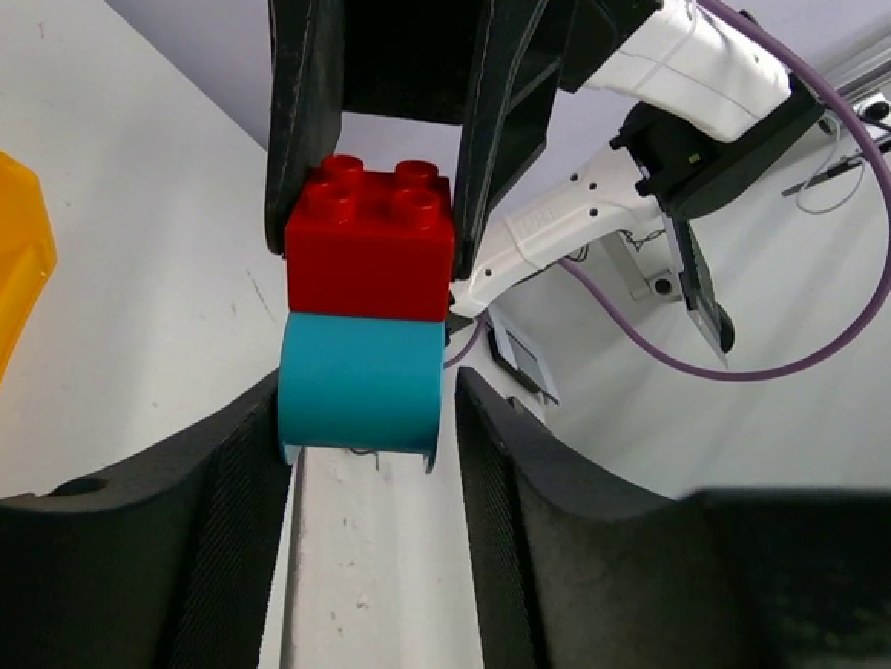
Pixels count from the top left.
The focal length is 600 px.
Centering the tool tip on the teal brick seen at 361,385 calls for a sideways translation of 0.1 cm to the left.
